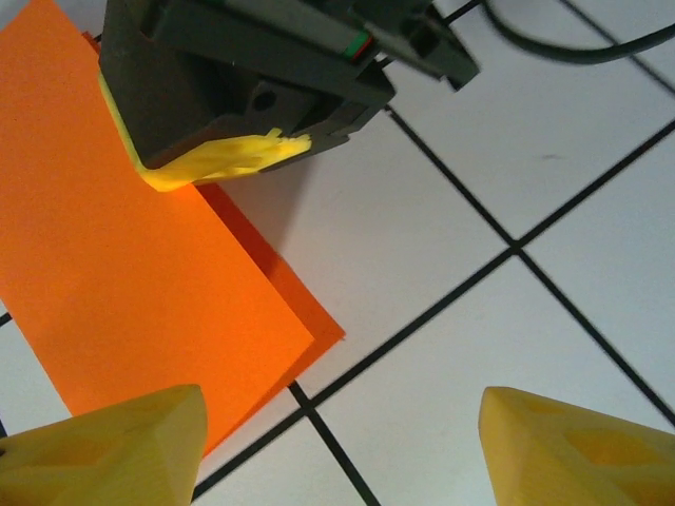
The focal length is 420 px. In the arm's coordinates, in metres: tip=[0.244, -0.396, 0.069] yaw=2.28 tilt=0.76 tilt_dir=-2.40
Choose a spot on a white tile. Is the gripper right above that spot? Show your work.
White tile: pixel (404, 421)
Spot straight below the gripper: (345, 399)
Offset right in the image ≈ 0.020 m
Offset up in the image ≈ -0.007 m
Image right, in the arm's axes = (cos(yaw), sin(yaw)) = (cos(2.28), sin(2.28)) = (-0.651, 0.759)
Image up, in the arm's axes = (-sin(yaw), cos(yaw)) = (-0.759, -0.651)
Move = offset right × image right + offset up × image up = 0.020 × (-0.651, 0.759) + (-0.007) × (-0.759, -0.651) = (-0.008, 0.020) m
Target = tip + move = (0.244, -0.396) + (-0.008, 0.020) = (0.236, -0.376) m
Distance to move = √((-0.008)² + 0.020²) = 0.022 m
Lined up (within 0.02 m)? 0.022 ≥ 0.02, so no
